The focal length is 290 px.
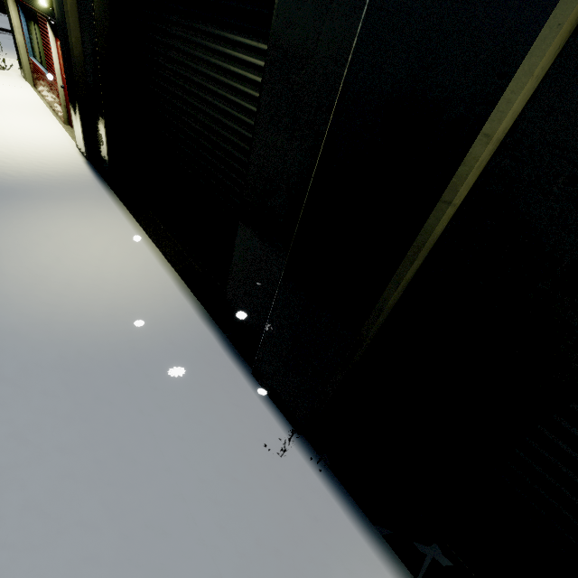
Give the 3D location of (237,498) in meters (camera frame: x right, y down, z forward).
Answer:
(-0.46, 1.86, 2.57)

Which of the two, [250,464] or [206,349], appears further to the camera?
[206,349]

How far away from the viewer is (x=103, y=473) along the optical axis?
245cm

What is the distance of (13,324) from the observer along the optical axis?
327cm

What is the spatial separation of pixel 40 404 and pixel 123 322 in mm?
1177

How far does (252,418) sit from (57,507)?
66.6 inches

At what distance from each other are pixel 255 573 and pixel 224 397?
4.89ft

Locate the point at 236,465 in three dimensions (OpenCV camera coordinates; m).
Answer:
(-0.51, 1.69, 2.77)

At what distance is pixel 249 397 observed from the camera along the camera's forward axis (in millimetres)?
3352

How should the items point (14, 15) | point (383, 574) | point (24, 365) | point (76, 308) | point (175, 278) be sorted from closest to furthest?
point (383, 574) < point (24, 365) < point (76, 308) < point (175, 278) < point (14, 15)

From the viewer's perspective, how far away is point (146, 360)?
3.36m

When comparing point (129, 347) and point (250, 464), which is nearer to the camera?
point (250, 464)

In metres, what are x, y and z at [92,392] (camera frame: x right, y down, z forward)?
(-2.00, 1.05, 2.94)

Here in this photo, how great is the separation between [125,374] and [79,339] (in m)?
0.74

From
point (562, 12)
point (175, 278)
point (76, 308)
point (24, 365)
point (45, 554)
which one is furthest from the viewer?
point (175, 278)

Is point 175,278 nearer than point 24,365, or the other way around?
point 24,365

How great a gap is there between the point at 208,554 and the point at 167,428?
3.54 ft

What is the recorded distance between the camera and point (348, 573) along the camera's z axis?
2365mm

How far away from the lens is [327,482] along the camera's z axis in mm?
2861

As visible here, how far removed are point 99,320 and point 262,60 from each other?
3492mm

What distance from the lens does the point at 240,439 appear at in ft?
9.71

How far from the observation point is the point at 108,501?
2322mm

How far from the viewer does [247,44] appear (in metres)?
3.04
